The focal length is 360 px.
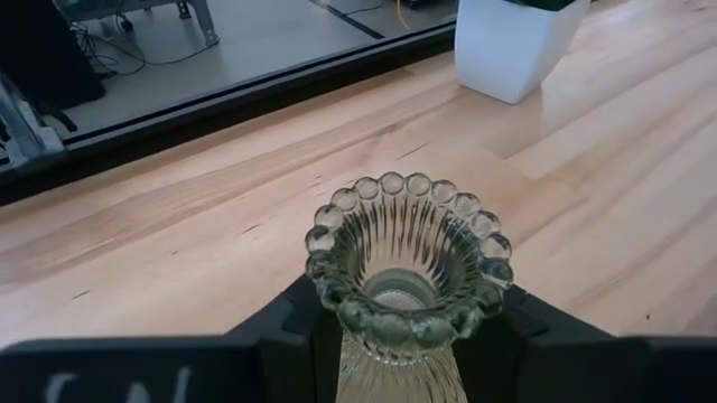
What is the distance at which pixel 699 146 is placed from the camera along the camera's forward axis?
0.220m

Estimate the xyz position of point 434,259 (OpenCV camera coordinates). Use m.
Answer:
(0.018, 0.013, 0.089)

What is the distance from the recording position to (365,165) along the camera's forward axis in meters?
0.209

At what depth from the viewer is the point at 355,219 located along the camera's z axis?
85 mm

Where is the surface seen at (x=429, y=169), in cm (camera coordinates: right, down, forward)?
(3.8, -2.0, 20.5)

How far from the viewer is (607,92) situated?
0.864 ft

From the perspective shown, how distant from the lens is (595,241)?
0.566ft

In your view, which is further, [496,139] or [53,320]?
[496,139]

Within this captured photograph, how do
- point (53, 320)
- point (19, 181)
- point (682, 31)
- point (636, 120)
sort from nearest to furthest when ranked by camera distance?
point (53, 320) → point (19, 181) → point (636, 120) → point (682, 31)

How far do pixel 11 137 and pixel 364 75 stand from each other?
21.8cm

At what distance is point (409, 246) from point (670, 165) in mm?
207

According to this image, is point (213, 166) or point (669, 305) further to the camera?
point (213, 166)

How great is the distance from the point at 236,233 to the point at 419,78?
0.181 metres

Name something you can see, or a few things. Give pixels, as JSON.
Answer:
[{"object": "green glass holder", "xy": [406, 269]}]

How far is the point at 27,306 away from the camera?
6.07 inches

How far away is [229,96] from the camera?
0.247 meters

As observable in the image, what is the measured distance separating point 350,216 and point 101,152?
0.208 m

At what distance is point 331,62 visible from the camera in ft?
0.914
